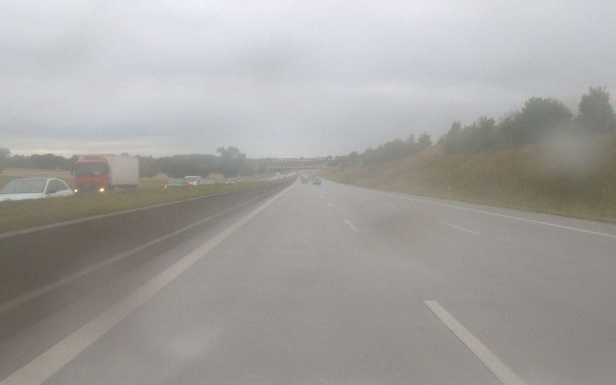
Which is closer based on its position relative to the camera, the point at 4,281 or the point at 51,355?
the point at 51,355

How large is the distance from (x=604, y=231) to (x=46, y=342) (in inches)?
741

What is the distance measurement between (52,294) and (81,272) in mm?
1193

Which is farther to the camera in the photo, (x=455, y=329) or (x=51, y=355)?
(x=455, y=329)

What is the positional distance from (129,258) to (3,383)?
5795 millimetres

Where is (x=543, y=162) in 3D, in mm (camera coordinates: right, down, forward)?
(19935, -2434, 59190)

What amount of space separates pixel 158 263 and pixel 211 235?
597cm

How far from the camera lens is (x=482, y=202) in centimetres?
4631

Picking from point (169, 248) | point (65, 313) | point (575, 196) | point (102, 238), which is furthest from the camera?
point (575, 196)

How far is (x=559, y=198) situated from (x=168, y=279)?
119ft

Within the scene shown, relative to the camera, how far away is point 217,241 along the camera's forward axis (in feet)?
54.9

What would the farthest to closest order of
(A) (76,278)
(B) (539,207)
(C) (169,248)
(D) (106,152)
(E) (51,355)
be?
(D) (106,152)
(B) (539,207)
(C) (169,248)
(A) (76,278)
(E) (51,355)

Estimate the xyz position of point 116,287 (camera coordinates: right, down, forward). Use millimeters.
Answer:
(-2611, 1230, 9704)

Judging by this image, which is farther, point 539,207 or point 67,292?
point 539,207

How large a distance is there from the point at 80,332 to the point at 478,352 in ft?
12.4

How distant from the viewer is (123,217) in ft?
36.9

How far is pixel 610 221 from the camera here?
26.8 m

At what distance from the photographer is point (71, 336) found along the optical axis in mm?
6657

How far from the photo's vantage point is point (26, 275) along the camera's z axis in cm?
733

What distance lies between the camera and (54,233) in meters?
8.14

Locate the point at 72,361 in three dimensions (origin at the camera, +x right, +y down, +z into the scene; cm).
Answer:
(-195, 134, 592)

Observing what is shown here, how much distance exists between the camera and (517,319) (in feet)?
25.5

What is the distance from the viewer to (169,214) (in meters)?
15.1
